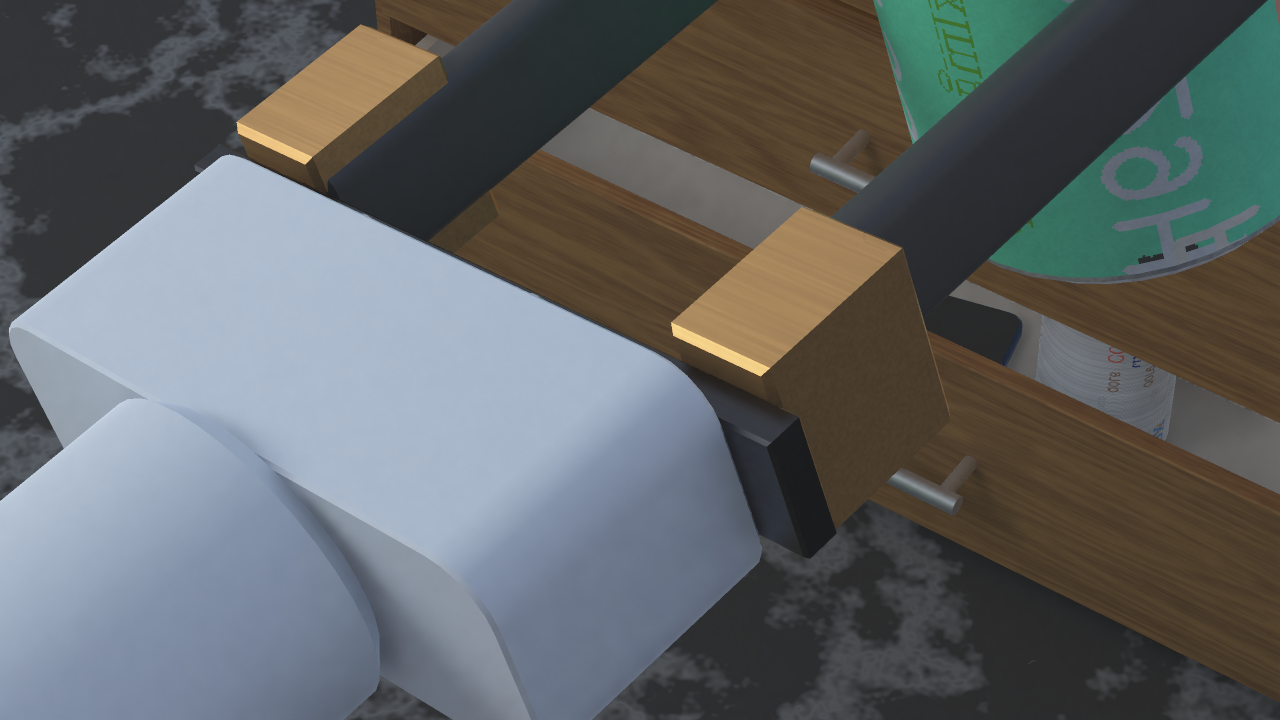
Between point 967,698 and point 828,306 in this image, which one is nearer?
point 828,306

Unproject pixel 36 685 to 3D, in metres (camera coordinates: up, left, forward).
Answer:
(-0.038, 0.070, 0.394)

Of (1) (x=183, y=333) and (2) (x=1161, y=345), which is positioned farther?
(2) (x=1161, y=345)

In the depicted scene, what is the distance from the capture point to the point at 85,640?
0.398m

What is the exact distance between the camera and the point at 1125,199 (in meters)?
0.502

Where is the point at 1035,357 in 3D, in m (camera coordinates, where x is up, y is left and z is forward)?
(0.001, -0.220, 1.882)

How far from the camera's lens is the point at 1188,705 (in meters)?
1.726

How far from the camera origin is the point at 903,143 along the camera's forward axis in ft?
5.524

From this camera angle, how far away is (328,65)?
0.482 meters

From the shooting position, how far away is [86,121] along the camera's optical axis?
2.049 meters

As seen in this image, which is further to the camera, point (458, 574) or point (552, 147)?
point (552, 147)

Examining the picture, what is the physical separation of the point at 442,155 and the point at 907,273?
0.089 m

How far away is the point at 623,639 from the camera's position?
16.16 inches

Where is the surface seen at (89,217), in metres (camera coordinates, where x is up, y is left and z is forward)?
(0.084, 0.324, 1.989)

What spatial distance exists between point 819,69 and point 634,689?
331 mm

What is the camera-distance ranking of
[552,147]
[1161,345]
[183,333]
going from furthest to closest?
[552,147]
[1161,345]
[183,333]

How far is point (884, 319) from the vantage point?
42.0cm

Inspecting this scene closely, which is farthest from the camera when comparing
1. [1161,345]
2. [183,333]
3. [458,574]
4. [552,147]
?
[552,147]

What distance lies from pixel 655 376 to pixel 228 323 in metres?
0.063

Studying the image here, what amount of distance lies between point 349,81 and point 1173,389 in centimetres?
136.8

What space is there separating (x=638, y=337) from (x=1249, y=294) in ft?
1.236

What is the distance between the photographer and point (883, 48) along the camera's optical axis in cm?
165.0
